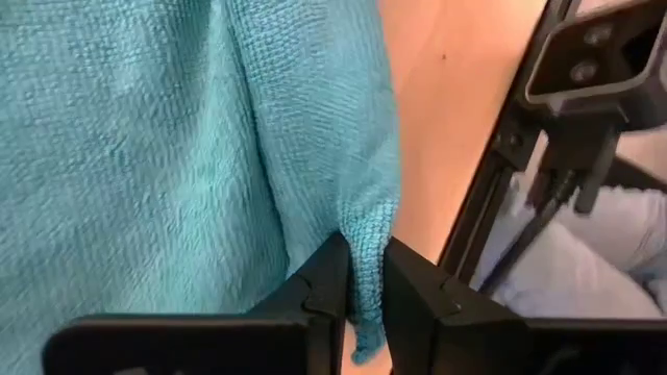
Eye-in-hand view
> depth of pixel (435, 75) relative to pixel (109, 267), how much more
4.6 cm
> What is the distance between the camera and the teal towel near (367, 220)?
9.5 cm
> Report the depth value at pixel (502, 246).
16.0 cm
> Depth to pixel (159, 306), please.
9.9 cm
> Depth estimate for pixel (30, 34), please.
8.4 cm
